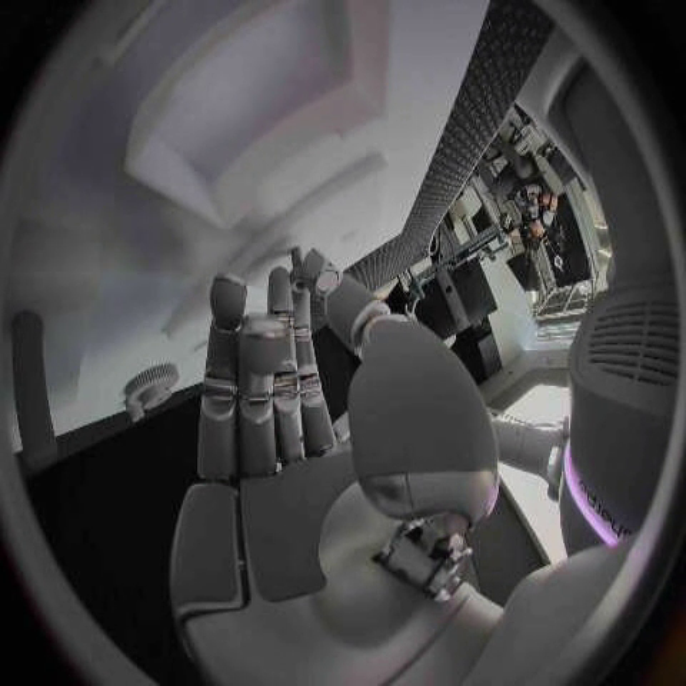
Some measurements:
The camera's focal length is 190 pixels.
the spot at pixel (422, 212) distance to camera: 8.8 in
the spot at pixel (448, 269) depth: 41.9 in
depth margin the spot at pixel (195, 365) over the spot at pixel (299, 237): 3.0 in
depth at the spot at pixel (170, 353): 5.2 in
Euclidean distance the spot at pixel (195, 365) to the spot at pixel (386, 235): 10.8 in
the spot at pixel (299, 237) distance from the spot at pixel (448, 269): 48.5 in
the spot at pixel (368, 142) z distance from camera: 3.0 in
Euclidean distance the spot at pixel (422, 212) to the spot at pixel (368, 142): 7.3 in
